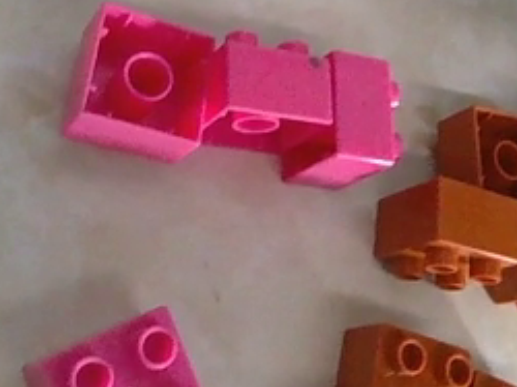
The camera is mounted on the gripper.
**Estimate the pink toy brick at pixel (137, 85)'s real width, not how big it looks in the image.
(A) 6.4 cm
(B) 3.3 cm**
(B)

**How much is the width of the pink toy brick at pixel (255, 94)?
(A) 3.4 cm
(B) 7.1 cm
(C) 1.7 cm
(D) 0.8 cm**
(A)

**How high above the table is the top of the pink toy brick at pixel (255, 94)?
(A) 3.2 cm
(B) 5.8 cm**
(A)

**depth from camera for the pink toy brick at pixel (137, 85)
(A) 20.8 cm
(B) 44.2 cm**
(A)

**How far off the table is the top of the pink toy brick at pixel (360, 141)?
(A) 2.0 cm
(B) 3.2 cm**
(B)

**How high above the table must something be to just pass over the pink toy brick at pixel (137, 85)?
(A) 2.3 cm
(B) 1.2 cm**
(A)

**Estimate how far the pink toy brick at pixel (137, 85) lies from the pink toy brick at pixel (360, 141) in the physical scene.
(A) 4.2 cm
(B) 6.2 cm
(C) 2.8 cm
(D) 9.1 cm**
(B)

